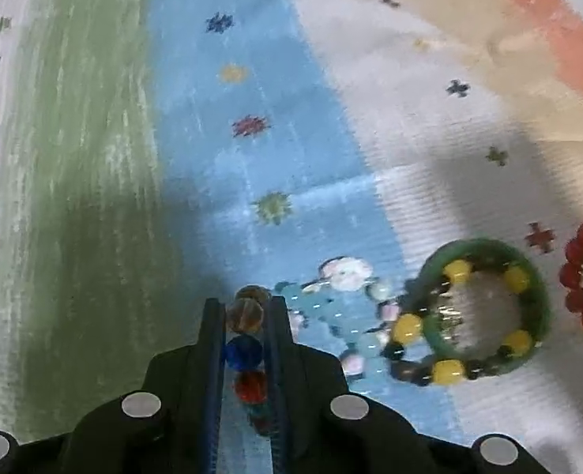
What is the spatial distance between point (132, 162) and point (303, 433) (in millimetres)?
226

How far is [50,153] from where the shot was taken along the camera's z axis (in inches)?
10.58

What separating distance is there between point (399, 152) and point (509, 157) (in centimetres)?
7.3

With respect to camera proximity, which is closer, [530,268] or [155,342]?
[155,342]

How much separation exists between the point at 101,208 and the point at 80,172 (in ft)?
0.103

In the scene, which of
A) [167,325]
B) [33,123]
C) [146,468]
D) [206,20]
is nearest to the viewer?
[146,468]

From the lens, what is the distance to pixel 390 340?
0.728 ft

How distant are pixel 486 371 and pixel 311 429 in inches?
6.33

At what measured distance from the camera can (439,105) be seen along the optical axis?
29.8 cm

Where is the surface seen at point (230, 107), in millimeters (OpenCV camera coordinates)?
(-38, -81, 294)

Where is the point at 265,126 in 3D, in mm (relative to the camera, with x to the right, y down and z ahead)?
(-15, -67, 286)

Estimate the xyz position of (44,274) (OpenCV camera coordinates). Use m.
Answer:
(-0.126, 0.021, 0.227)

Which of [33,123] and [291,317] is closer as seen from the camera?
[291,317]

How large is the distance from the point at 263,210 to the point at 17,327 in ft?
0.465

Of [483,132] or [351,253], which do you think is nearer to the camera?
[351,253]

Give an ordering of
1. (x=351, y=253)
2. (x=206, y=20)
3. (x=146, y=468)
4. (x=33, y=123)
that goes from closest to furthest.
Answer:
(x=146, y=468)
(x=351, y=253)
(x=33, y=123)
(x=206, y=20)

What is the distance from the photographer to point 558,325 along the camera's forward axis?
22.6 cm

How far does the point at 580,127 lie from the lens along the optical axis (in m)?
0.297

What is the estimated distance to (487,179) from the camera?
0.881 ft

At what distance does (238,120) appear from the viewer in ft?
0.948

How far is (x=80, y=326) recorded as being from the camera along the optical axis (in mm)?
216

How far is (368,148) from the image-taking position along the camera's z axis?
0.913 ft
